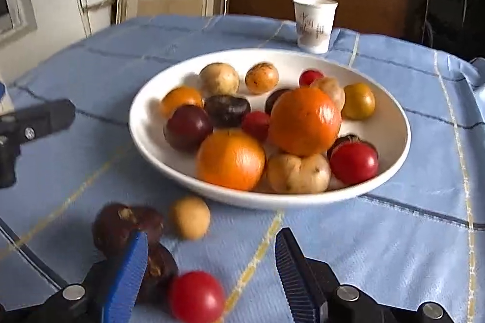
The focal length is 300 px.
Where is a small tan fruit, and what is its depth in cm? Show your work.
Location: (190, 212)
Edge pixels: (181, 198), (201, 237)
Size in the image = √((201 − 181)² + (237 − 198)²) = 44 px
Physical size ≈ 2.9 cm
Distance = focal length × physical size ÷ size in the image = 300 × 2.9 ÷ 44 = 19.8 cm
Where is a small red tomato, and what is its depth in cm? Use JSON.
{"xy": [195, 292], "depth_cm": 14.5}
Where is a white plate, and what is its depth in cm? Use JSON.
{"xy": [386, 128], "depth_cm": 25.0}
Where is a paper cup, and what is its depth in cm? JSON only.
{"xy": [315, 13], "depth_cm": 41.5}
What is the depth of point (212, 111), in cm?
27.2
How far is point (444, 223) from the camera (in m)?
0.184
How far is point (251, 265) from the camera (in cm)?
18.2
